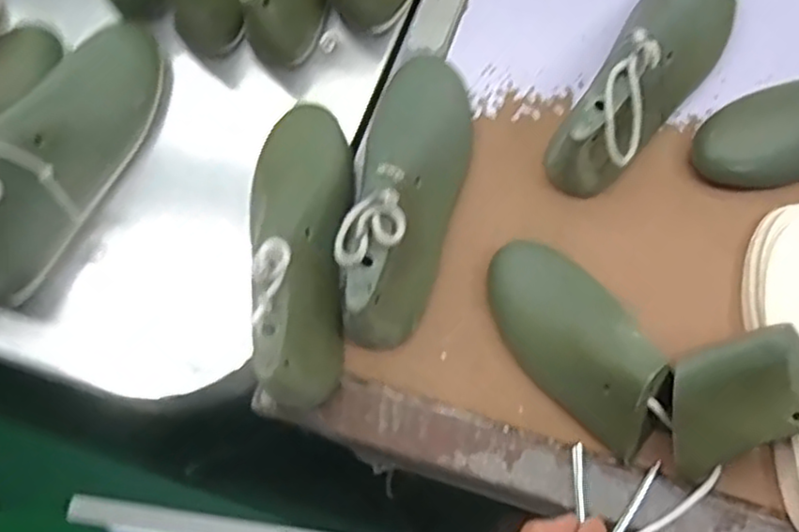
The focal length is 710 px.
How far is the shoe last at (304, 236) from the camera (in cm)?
53.7
